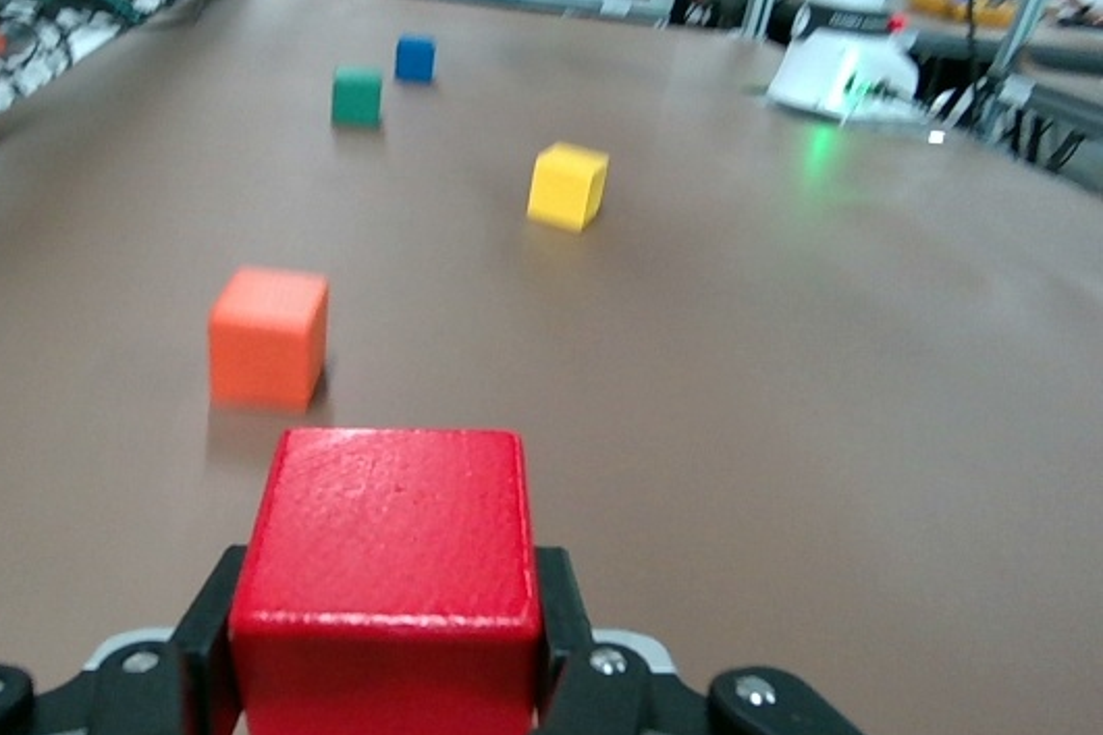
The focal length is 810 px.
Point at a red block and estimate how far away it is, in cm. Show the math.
Pixel: (385, 617)
Edge pixels: (235, 602), (539, 602)
Size in pixels = 539 - 235 = 304 px
Real size ≈ 4.7 cm
Distance = focal length × real size / size in pixels = 810 × 4.7 / 304 = 12.5 cm
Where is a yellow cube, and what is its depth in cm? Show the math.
Pixel: (570, 171)
Edge pixels: (557, 225), (577, 146)
Size in pixels = √((577 - 557)² + (225 - 146)²) = 81 px
Real size ≈ 6.8 cm
Distance = focal length × real size / size in pixels = 810 × 6.8 / 81 = 68.0 cm
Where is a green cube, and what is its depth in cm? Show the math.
Pixel: (358, 90)
Edge pixels: (357, 69), (357, 125)
Size in pixels = 125 - 69 = 56 px
Real size ≈ 5.7 cm
Distance = focal length × real size / size in pixels = 810 × 5.7 / 56 = 82.4 cm
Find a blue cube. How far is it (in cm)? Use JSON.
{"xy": [412, 48], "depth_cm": 105.1}
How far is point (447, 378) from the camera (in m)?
0.442
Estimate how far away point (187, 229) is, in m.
0.573
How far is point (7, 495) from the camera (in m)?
0.329
